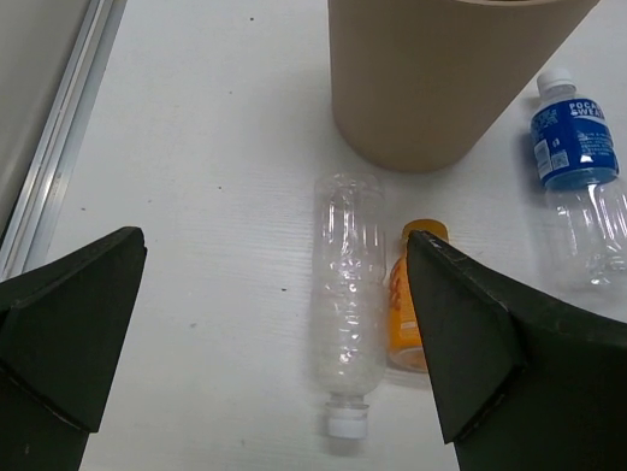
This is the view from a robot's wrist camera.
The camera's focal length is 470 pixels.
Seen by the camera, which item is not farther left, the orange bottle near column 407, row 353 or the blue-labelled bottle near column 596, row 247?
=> the blue-labelled bottle
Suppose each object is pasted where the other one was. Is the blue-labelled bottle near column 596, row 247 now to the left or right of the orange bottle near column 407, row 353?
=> left
